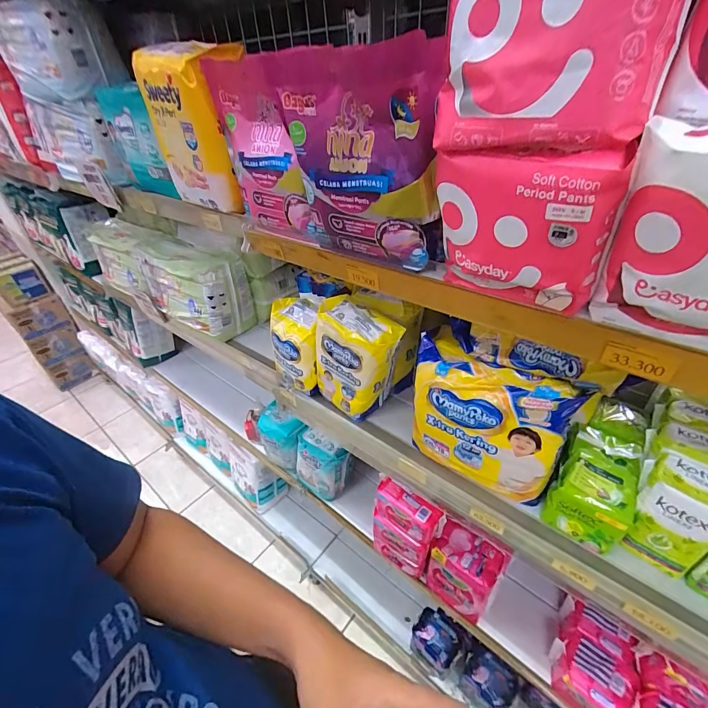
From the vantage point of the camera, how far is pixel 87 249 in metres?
1.403

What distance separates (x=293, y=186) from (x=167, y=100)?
0.282 m

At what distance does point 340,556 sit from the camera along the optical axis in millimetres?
1314

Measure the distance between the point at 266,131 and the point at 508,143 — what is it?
359 millimetres

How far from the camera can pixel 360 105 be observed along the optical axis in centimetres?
35.2

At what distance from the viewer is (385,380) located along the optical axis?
2.253ft

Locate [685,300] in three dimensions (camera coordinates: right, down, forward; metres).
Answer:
(0.232, -0.037, 0.259)

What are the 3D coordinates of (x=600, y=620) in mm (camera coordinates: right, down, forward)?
(457, 494, 687)

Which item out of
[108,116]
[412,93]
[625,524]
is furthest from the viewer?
[108,116]

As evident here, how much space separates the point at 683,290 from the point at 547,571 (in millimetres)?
442

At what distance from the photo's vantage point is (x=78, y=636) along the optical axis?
0.193 m

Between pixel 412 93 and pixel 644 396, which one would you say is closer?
pixel 412 93

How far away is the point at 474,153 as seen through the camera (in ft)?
0.955

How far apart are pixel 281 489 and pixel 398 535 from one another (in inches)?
31.48

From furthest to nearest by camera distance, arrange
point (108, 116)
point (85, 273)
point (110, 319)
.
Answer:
1. point (110, 319)
2. point (85, 273)
3. point (108, 116)

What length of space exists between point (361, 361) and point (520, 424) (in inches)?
10.23

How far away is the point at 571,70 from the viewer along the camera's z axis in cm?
22.8

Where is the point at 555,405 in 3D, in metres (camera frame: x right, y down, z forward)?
(0.251, 0.064, 0.461)

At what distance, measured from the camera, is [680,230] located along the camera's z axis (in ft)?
0.767

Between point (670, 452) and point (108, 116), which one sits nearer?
point (670, 452)

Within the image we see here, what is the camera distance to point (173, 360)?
66.64 inches

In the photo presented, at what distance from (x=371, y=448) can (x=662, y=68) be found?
0.602 metres

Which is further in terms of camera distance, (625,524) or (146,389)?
(146,389)
